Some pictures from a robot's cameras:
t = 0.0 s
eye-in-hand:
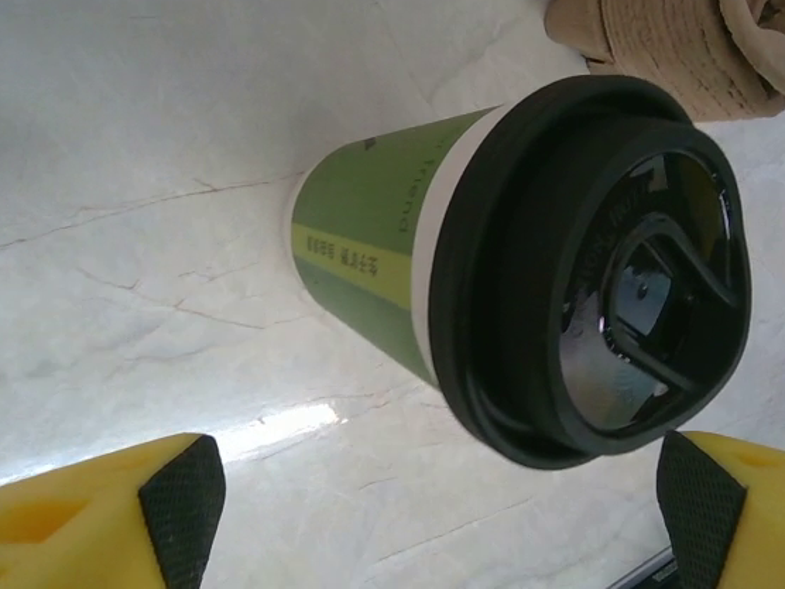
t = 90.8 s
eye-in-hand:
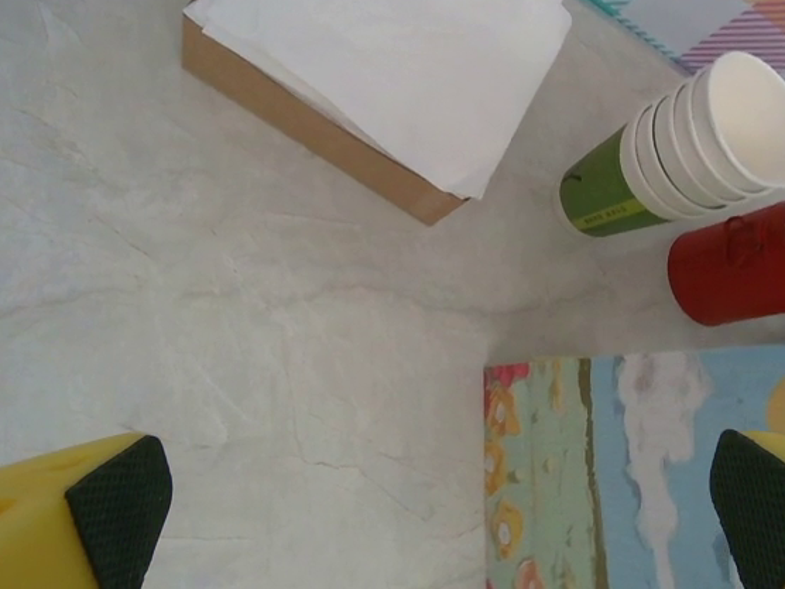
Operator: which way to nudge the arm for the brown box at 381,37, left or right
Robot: Left.
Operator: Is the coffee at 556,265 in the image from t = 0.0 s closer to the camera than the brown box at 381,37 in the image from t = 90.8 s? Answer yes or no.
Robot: Yes.
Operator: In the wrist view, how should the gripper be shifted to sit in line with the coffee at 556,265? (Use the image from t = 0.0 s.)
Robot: 2.0 cm right, 2.9 cm up.
